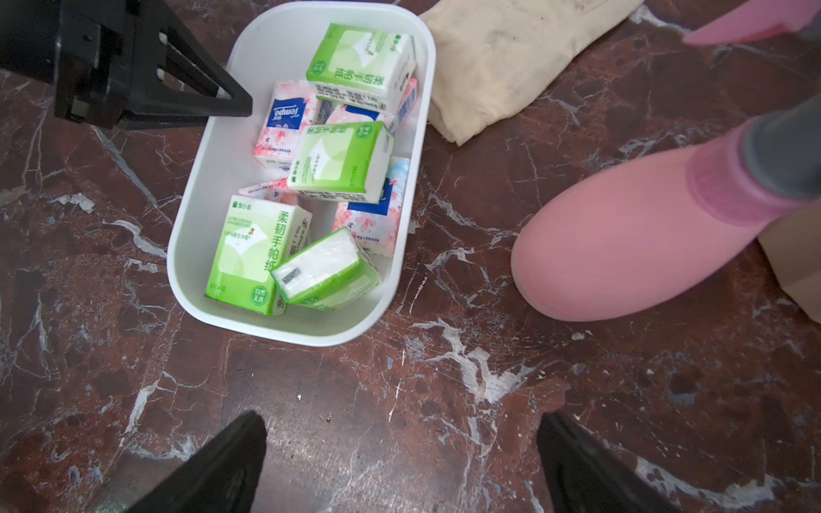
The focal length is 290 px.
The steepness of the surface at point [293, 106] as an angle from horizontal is 4 degrees.
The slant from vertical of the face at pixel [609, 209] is 22 degrees.
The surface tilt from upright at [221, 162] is 13 degrees.
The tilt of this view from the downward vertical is 14 degrees.
